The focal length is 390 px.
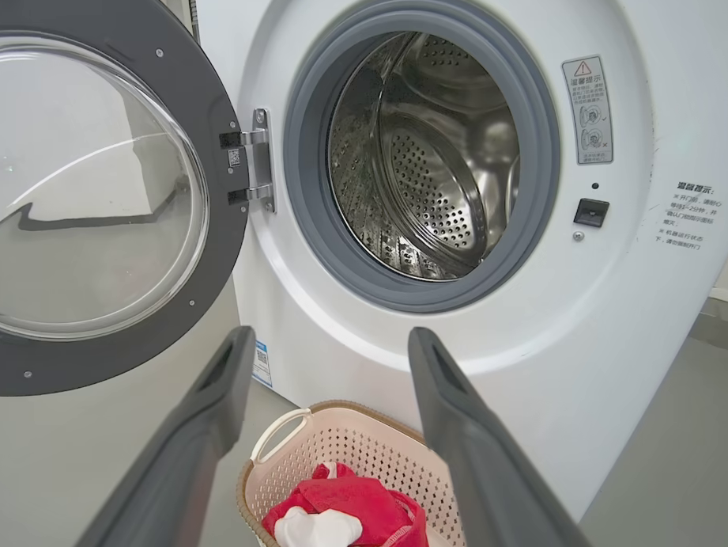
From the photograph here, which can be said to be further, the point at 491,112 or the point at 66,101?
the point at 491,112

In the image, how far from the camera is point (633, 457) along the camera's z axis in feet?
2.166

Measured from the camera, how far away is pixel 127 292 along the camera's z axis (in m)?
0.424

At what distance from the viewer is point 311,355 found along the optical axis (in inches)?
24.11

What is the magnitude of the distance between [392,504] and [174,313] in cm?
34.4

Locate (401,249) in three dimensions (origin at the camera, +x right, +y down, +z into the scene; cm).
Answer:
(6.5, -4.4, 74.2)

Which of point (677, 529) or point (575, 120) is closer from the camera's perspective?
point (575, 120)

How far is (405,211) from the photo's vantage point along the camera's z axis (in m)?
0.775

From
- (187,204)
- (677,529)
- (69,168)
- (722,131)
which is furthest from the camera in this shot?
(677,529)

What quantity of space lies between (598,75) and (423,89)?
41.5cm

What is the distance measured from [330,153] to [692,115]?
38.6 cm

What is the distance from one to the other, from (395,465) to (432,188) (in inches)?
18.78

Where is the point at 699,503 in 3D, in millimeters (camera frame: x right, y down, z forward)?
(484, 333, 599)

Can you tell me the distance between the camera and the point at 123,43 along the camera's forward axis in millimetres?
346

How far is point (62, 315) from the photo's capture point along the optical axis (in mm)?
377

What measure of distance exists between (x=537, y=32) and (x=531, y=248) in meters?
0.180

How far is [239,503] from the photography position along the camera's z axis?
0.418 meters

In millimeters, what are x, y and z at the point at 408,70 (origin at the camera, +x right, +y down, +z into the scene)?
(71, -340, 663)

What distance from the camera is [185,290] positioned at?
480 mm

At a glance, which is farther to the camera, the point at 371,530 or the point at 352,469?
the point at 352,469

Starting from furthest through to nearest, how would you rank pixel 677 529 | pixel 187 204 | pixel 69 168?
pixel 677 529, pixel 187 204, pixel 69 168

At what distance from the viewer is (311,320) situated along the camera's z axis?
57.7cm

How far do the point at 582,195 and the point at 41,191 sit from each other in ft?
1.589
